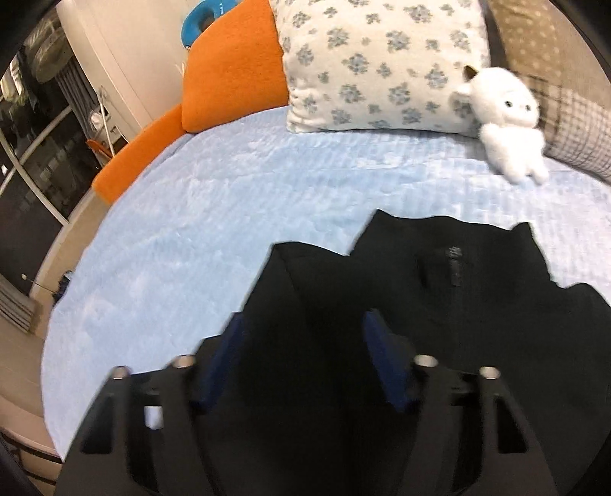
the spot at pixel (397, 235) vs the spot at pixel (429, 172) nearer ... the spot at pixel (397, 235)
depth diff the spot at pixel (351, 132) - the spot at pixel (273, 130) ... -0.09 m
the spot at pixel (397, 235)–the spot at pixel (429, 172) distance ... 0.12 m
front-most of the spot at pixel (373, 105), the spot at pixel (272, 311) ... the spot at pixel (272, 311)
